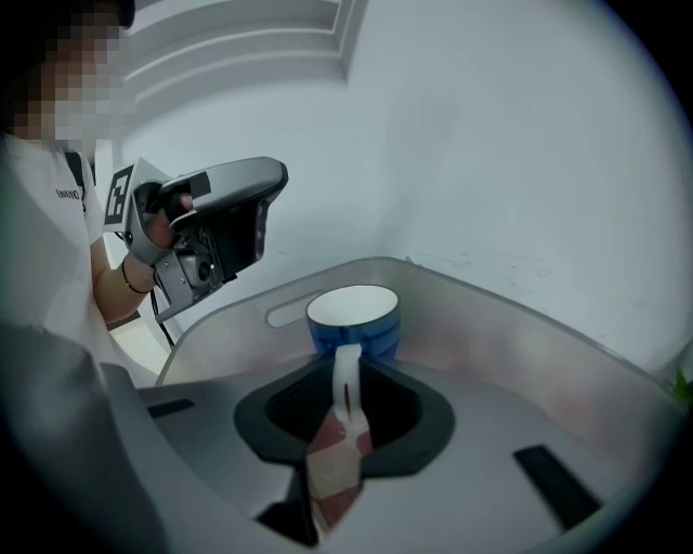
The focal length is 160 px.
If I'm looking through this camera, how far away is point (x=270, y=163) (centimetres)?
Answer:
I'd say 10.9 cm.
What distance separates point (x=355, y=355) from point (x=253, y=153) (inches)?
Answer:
About 25.3 in apart.
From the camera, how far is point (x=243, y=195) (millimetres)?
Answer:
Roughly 106 mm from the viewpoint.
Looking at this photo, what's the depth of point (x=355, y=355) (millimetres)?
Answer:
It's roughly 98 mm from the lens.
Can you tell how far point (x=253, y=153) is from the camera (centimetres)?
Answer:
Looks like 42.2 cm.
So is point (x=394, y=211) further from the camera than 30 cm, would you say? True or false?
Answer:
true
